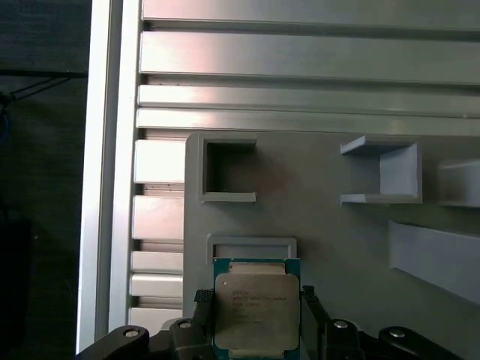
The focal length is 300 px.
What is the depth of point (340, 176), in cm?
20.6
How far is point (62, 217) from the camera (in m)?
1.063
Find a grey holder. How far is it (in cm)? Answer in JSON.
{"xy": [399, 155], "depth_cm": 18.1}
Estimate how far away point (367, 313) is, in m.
0.202
